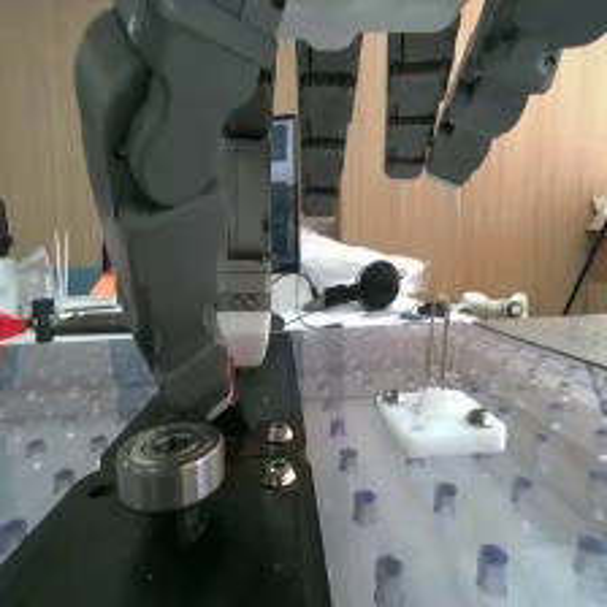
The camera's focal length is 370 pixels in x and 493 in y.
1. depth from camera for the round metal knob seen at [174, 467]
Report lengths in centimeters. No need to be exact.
8 cm.
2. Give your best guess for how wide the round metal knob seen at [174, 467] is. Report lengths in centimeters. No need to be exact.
2 cm.
